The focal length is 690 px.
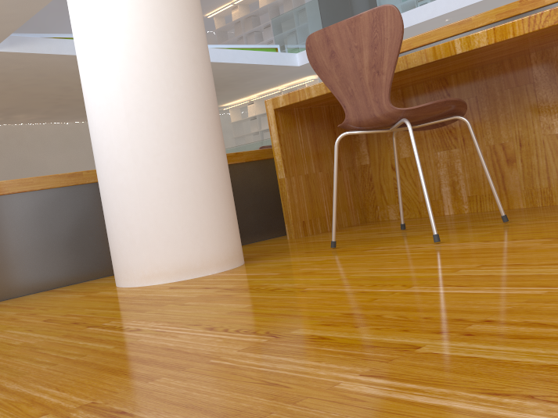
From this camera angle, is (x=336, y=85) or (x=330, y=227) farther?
(x=330, y=227)

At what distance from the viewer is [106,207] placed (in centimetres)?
217

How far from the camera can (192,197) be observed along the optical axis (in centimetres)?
210

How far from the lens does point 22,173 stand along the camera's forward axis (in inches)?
527

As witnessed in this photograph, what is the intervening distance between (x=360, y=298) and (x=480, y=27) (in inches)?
68.7

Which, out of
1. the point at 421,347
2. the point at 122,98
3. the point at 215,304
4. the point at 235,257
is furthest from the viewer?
the point at 235,257

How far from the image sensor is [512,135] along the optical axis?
262 cm

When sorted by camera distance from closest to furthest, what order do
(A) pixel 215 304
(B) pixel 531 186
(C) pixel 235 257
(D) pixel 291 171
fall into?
(A) pixel 215 304 → (C) pixel 235 257 → (B) pixel 531 186 → (D) pixel 291 171

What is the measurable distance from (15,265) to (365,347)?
178 cm

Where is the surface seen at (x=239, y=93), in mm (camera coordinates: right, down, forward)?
(-790, -2286, 13654)

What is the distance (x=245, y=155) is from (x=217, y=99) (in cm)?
1116

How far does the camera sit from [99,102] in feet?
6.92

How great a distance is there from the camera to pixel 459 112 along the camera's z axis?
2.23m

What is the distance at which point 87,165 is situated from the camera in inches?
563

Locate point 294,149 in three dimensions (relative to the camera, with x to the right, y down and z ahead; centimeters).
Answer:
(7, -25, 297)

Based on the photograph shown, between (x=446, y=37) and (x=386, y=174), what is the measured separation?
641 millimetres

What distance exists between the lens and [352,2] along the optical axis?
10737mm

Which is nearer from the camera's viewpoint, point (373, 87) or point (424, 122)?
point (373, 87)

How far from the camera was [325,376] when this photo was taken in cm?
84

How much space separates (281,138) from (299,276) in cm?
126

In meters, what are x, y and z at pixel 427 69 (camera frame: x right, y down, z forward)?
(0.52, -0.49, 2.45)

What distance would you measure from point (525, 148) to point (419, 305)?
161 centimetres

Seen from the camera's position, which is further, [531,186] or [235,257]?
[531,186]
